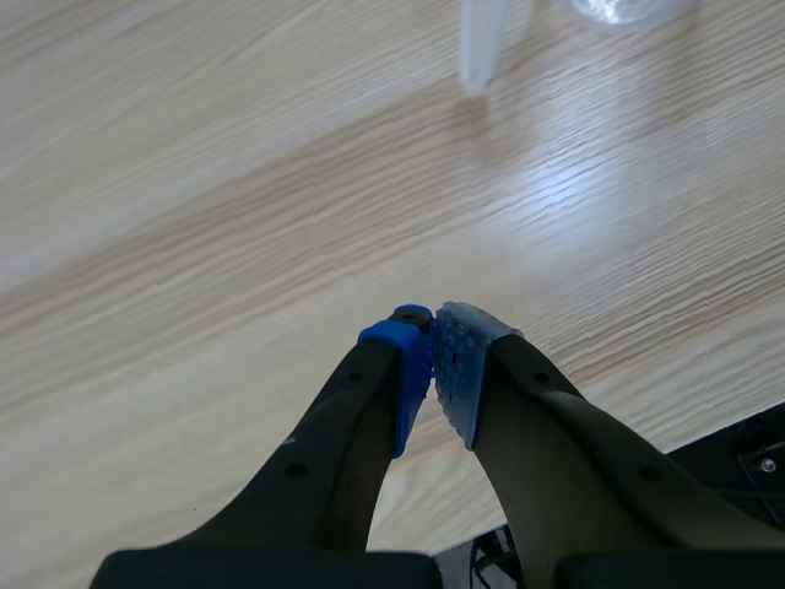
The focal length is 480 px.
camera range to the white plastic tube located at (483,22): 25.0 centimeters
